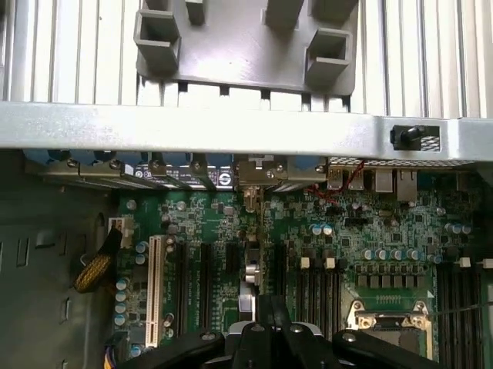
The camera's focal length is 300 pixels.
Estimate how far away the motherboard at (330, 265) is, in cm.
24.9
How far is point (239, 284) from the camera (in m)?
0.255
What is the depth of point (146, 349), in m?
0.240
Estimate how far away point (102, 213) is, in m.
0.240
